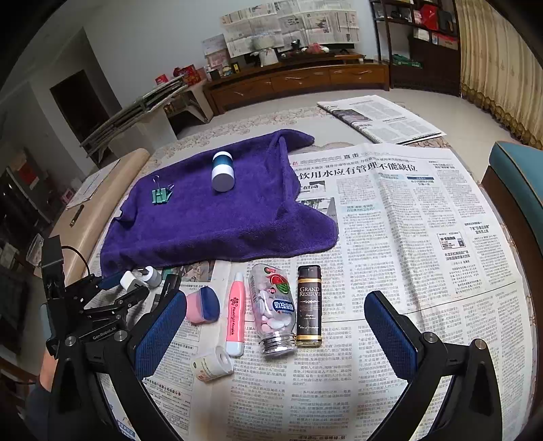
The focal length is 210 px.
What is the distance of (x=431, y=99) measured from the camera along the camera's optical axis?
1.331 m

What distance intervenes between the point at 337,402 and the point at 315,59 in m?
2.161

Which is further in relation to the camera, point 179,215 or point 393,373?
point 179,215

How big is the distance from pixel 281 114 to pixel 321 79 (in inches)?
63.62

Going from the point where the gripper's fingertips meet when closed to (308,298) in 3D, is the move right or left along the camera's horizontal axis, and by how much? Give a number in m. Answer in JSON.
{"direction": "right", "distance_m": 0.030}

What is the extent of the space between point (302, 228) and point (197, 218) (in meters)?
0.166

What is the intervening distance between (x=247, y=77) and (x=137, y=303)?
2.109 meters

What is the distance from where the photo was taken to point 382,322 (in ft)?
0.276

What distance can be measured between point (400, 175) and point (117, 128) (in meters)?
1.677

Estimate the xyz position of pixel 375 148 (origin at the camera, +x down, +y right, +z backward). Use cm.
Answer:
(-13.8, 16.5, -29.8)

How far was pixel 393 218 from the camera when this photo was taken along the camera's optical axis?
0.219 metres

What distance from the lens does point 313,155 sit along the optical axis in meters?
0.331

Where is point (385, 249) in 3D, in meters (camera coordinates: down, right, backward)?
(0.019, 0.118, -0.203)

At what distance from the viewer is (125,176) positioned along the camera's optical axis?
1.557 feet

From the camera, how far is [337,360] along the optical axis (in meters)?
0.153

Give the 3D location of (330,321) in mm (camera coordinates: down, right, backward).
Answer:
(83, 51, -176)

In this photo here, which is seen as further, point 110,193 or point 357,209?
point 110,193

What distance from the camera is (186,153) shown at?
48.2 cm

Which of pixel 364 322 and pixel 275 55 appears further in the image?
pixel 275 55

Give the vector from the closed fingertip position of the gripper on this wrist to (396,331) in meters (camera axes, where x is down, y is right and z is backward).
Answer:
(0.005, 0.050, 0.059)

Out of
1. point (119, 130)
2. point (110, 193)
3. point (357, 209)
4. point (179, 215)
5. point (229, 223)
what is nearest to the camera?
point (357, 209)

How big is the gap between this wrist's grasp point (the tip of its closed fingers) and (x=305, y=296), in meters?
0.068

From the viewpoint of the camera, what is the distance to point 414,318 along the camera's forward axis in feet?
0.500

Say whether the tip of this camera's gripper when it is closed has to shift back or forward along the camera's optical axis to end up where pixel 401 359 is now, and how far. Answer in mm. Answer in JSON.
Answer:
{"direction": "back", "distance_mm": 67}

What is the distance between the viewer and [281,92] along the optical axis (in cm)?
171.7

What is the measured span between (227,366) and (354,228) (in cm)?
19.7

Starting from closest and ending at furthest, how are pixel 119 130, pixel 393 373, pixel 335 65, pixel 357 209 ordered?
pixel 393 373 < pixel 357 209 < pixel 119 130 < pixel 335 65
